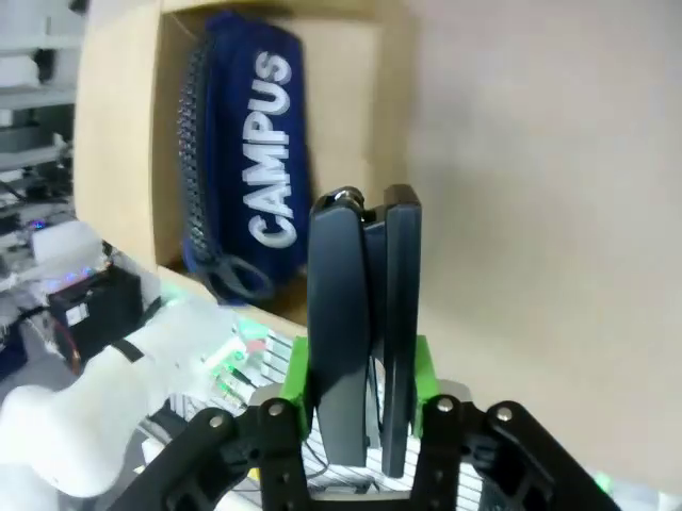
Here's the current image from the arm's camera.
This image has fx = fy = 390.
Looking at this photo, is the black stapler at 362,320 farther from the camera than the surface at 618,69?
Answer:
No.
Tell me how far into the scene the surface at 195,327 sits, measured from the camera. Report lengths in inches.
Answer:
22.1
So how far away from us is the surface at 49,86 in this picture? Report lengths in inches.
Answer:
66.4
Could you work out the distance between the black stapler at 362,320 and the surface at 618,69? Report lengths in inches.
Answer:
10.3
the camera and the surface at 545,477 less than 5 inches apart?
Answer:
Yes.
